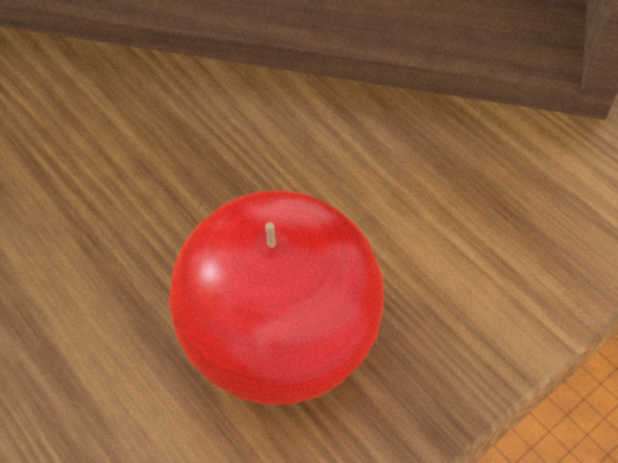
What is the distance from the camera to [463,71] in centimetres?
36.4

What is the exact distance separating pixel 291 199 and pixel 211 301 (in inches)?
1.72

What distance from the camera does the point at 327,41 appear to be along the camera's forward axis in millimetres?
375

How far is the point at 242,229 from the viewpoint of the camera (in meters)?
0.258

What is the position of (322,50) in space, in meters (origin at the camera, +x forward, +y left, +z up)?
(0.372, -0.006, 0.082)

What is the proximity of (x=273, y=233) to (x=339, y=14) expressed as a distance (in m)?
0.173

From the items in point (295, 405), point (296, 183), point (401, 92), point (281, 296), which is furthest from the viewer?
point (401, 92)

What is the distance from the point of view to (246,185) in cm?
34.9

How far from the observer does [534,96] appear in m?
0.364

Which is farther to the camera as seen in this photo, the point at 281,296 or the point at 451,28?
the point at 451,28

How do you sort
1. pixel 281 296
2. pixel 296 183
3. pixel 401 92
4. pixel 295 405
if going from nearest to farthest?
pixel 281 296 → pixel 295 405 → pixel 296 183 → pixel 401 92

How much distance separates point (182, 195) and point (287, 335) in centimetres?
12.0

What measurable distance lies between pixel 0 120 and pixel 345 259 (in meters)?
0.199

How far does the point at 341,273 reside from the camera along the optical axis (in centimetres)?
25.4

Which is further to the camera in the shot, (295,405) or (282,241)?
(295,405)

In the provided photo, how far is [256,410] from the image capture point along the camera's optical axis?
294mm

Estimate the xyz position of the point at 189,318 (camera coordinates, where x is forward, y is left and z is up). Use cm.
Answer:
(25.8, 3.7, -2.7)

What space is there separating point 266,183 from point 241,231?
0.094m

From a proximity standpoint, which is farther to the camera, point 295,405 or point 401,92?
point 401,92

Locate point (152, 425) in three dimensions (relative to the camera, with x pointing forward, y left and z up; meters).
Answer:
(0.292, 0.056, -0.069)

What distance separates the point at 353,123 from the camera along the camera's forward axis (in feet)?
1.203

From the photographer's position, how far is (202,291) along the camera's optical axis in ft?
0.833
